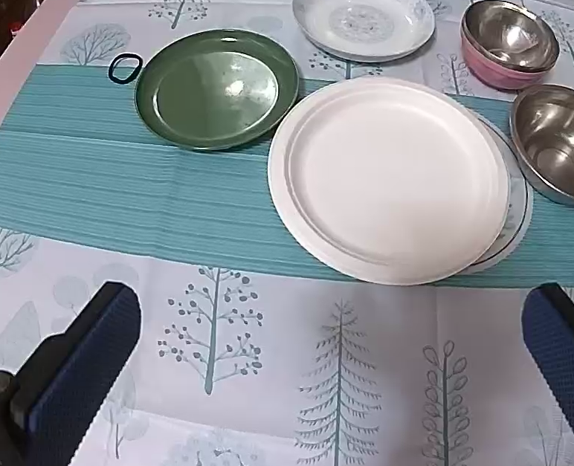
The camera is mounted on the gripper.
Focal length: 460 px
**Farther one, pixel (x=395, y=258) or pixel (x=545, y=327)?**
pixel (x=395, y=258)

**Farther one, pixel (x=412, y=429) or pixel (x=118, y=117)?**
pixel (x=118, y=117)

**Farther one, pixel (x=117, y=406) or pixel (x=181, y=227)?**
pixel (x=181, y=227)

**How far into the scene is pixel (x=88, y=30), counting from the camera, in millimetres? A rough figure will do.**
529 mm

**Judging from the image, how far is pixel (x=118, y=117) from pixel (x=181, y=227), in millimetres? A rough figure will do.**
157 mm

